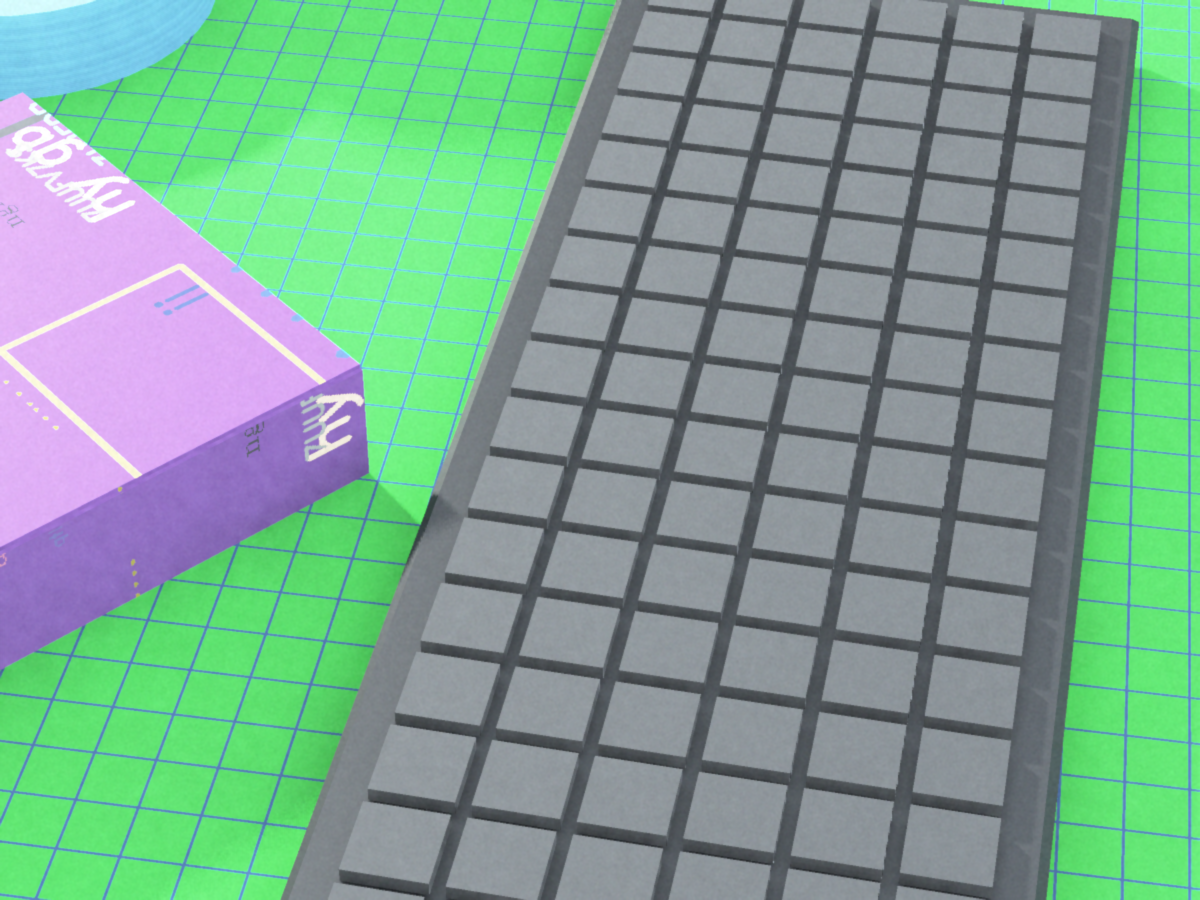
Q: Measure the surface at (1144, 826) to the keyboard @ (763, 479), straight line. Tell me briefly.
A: Approximately 0.105 m.
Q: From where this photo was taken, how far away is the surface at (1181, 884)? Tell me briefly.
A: 0.501 m.
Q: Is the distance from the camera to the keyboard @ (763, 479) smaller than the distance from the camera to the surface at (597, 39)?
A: yes
